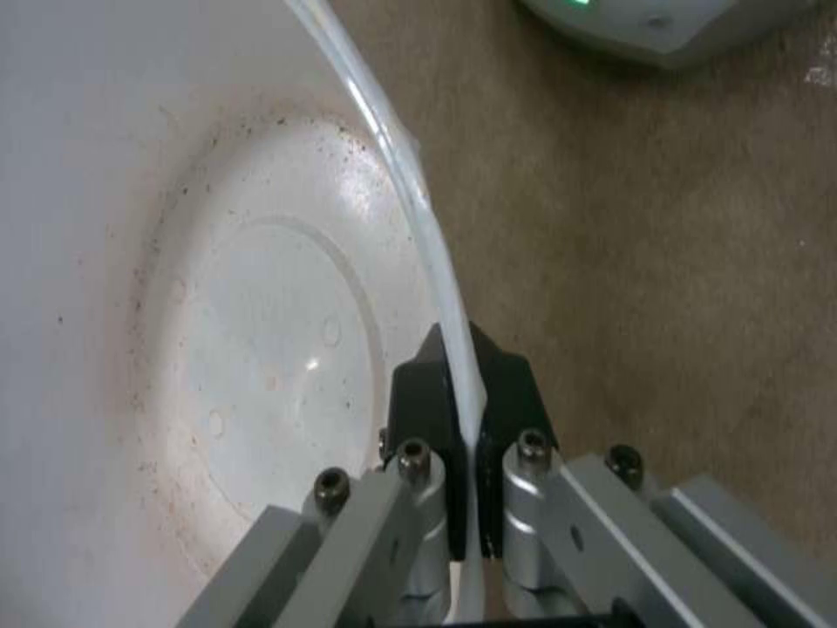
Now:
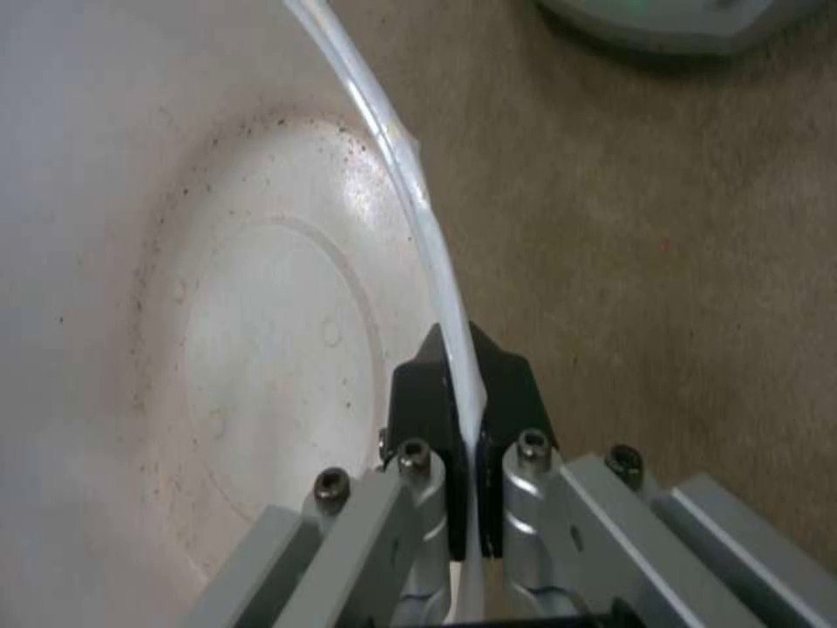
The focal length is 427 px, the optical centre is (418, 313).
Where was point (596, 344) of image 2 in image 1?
[536, 327]
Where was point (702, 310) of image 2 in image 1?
[632, 309]
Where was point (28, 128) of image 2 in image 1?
out of view
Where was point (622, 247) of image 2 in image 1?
[567, 238]
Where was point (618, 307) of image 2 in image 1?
[559, 295]
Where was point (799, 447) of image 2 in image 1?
[702, 446]
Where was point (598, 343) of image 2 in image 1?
[538, 326]
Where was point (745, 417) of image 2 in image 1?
[660, 413]
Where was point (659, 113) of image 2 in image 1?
[611, 114]
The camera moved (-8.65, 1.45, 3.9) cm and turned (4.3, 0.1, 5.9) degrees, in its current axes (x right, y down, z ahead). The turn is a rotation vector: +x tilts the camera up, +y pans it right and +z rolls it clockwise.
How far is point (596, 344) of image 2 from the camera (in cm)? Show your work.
Same point in image 1: (536, 327)
Lens distortion: small
Corrected for the turn = (536, 327) rotated by (-4.3, -0.1, -5.9) degrees = (538, 347)
Shift in x = 538 - 596 = -58 px
Pixels from centre = 538 - 418 = 120 px
Depth = (focal length * move right - pixels from centre * move ahead) / shift = (427 * (-8.65) - 120 * 3.9) / (-58) = (-3693.55 - 468) / (-58) = -4161.55 / (-58) = 71.8 cm
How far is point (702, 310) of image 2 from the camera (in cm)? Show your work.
Same point in image 1: (632, 309)
Lens distortion: small
Corrected for the turn = (632, 309) rotated by (-4.3, -0.1, -5.9) degrees = (631, 319)
Shift in x = 631 - 702 = -71 px
Pixels from centre = 631 - 418 = 213 px
Depth = (focal length * move right - pixels from centre * move ahead) / shift = (427 * (-8.65) - 213 * 3.9) / (-71) = (-3693.55 - 830.7) / (-71) = -4524.25 / (-71) = 63.7 cm
